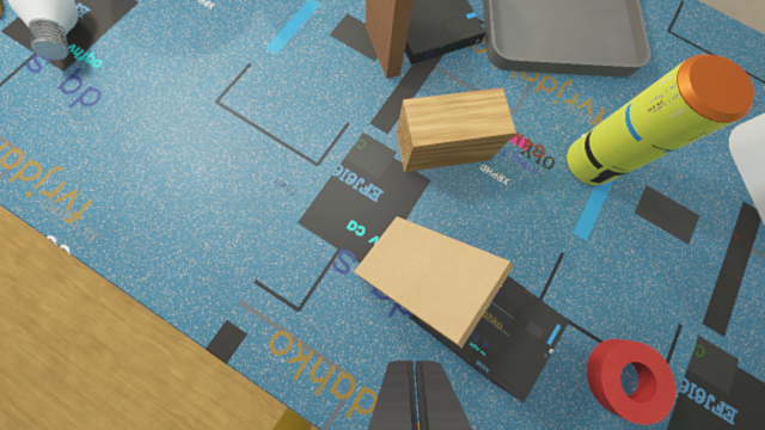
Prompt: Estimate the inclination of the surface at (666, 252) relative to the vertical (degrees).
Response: about 90°

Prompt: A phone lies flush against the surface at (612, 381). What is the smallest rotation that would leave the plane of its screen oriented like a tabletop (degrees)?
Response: about 0°

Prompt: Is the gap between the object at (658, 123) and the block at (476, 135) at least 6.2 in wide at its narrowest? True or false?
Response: false

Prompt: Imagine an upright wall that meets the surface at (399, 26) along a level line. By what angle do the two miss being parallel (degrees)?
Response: about 0°

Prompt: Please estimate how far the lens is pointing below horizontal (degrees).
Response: about 75°

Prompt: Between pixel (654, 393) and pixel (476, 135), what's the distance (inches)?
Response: about 10.5 in

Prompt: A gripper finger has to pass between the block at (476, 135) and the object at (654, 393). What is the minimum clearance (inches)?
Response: about 7.9 in

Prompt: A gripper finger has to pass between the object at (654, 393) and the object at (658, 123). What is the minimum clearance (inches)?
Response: about 5.9 in

